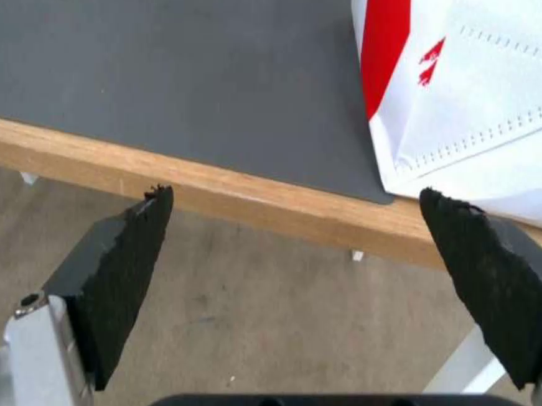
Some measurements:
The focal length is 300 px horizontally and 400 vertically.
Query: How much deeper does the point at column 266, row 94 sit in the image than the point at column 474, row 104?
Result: About 4.2 in
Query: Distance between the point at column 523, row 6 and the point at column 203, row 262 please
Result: About 42.0 in
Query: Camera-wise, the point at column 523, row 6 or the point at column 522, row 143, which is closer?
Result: The point at column 523, row 6
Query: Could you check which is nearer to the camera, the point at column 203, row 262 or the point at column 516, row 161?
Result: The point at column 516, row 161
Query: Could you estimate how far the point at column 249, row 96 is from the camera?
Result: About 11.6 in
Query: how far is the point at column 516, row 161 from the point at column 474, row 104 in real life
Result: About 1.9 in
